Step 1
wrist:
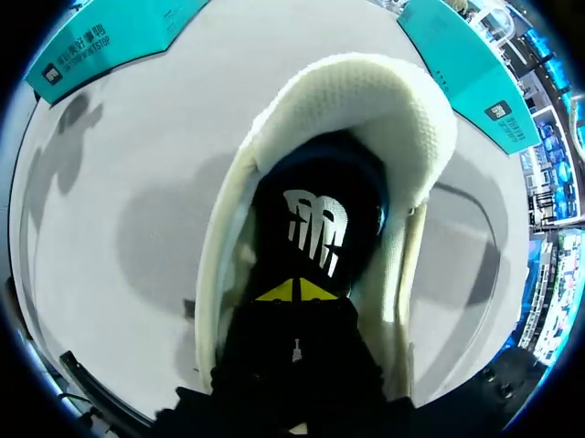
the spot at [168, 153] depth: 13.3 centimetres
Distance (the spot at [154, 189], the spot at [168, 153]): 3.2 centimetres
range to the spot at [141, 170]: 12.6 centimetres
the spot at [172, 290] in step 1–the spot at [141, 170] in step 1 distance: 10.6 centimetres
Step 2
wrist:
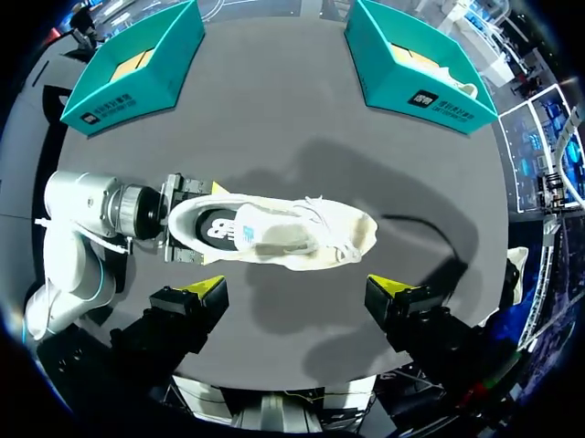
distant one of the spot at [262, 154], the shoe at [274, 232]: the spot at [262, 154]
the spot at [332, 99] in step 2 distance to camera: 34.0 centimetres
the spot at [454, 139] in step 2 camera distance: 36.6 centimetres
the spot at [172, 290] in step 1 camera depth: 12.1 centimetres
